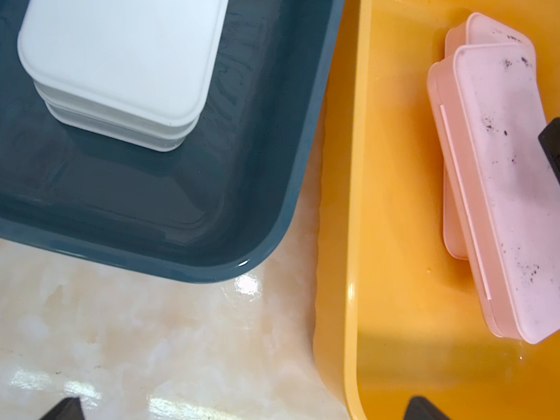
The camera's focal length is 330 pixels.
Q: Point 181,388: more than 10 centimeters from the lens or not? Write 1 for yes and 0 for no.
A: 1
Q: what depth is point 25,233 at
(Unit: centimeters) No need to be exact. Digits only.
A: 13
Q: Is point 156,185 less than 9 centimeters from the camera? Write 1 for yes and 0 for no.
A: 0
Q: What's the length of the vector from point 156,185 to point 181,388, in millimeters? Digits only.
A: 129
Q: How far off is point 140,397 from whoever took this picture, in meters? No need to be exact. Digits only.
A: 0.20
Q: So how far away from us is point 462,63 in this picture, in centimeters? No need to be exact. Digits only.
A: 25
